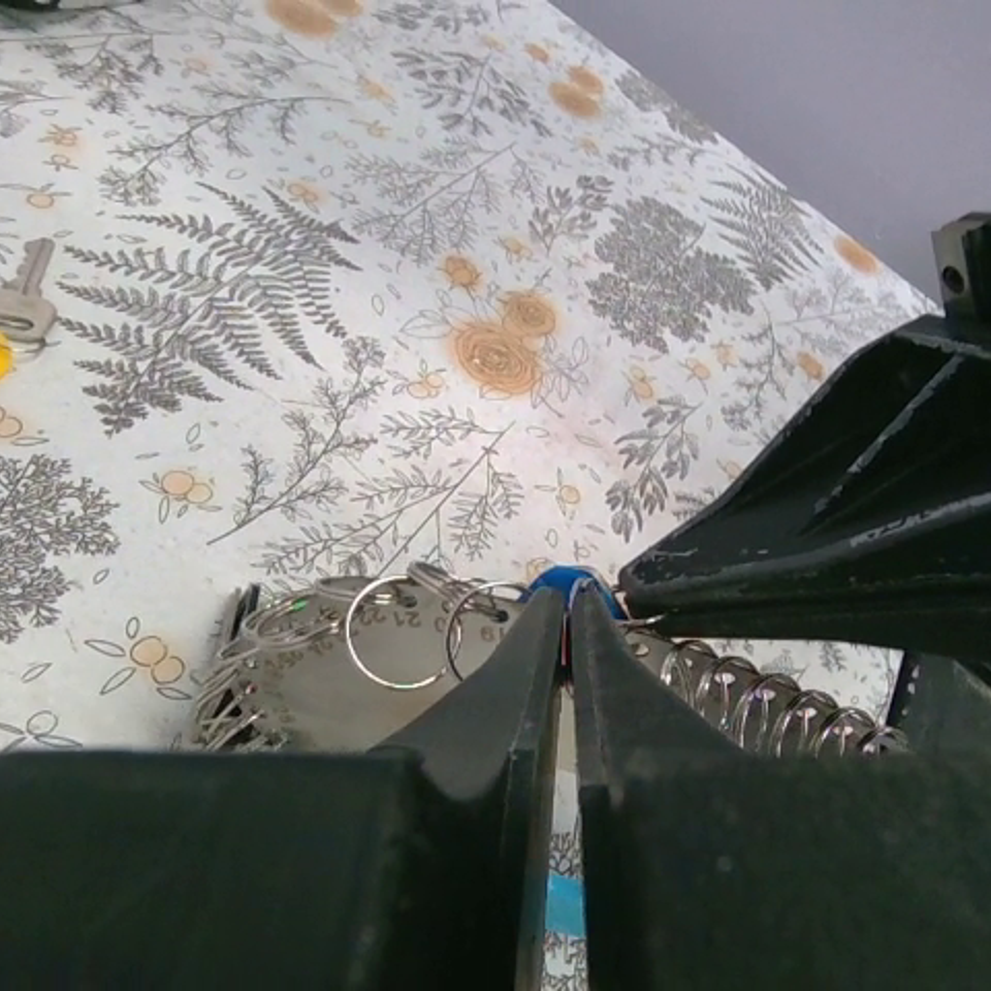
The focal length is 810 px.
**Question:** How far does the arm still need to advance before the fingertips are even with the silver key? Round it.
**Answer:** 0.15m

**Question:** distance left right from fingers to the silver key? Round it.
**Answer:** 0.19m to the left

